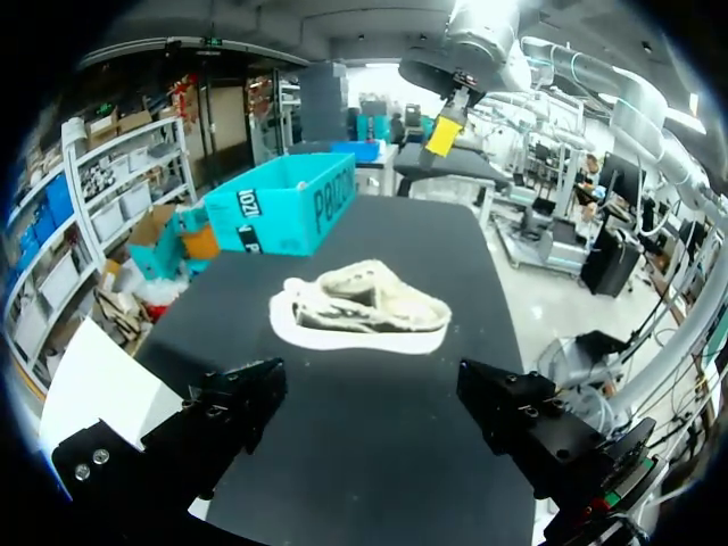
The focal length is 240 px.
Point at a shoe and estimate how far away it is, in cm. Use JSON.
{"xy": [357, 306], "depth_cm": 27.4}
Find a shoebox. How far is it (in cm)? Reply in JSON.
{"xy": [281, 207], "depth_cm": 44.7}
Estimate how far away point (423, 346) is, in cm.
32.5
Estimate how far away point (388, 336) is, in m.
0.32
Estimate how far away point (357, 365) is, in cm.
31.6
